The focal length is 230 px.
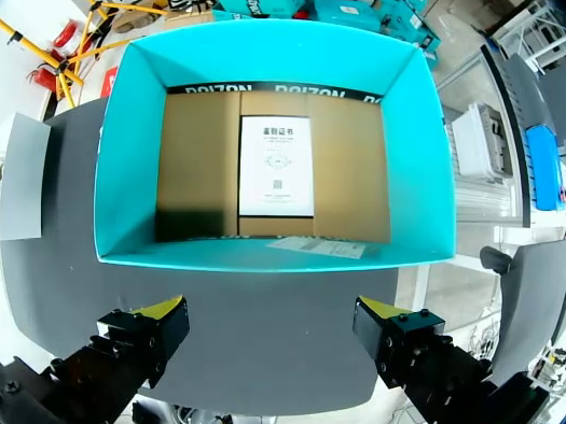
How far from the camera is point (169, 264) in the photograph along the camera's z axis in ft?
0.613

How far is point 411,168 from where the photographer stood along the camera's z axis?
293 mm

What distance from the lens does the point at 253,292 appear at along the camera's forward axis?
0.343m

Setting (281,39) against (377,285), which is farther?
(377,285)

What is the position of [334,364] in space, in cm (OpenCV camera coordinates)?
(10.0, 28.2, 34.8)

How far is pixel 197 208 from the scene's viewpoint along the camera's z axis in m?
0.340

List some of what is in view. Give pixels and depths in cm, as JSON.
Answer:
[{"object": "teal box", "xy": [273, 253], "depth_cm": 24.2}]

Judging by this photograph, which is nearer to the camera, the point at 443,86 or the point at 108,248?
the point at 108,248

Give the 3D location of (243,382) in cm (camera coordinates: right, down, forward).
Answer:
(-7.2, 32.2, 33.6)

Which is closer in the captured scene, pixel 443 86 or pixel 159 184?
pixel 159 184

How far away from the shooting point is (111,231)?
0.687 ft

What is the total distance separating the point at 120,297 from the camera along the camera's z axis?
12.90 inches

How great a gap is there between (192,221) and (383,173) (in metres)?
0.323

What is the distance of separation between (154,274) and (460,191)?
1.385m

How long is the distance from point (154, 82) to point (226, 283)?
0.351 m

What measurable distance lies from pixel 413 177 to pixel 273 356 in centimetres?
37.1

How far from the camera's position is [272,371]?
0.341 m

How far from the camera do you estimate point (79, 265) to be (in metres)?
0.323
